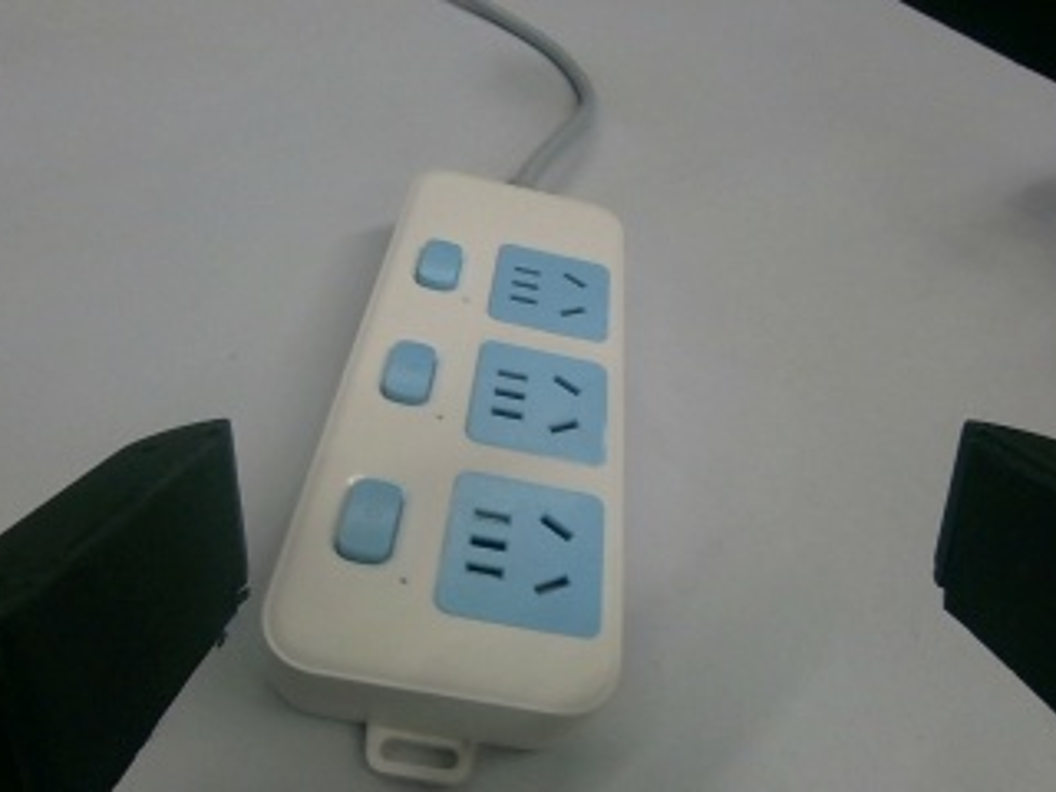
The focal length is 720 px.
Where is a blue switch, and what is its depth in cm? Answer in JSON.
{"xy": [367, 532], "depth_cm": 14.9}
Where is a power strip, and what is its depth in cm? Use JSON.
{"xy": [443, 602], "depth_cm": 14.3}
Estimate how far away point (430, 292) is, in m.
0.201
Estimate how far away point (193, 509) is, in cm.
7.8
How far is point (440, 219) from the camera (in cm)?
22.3
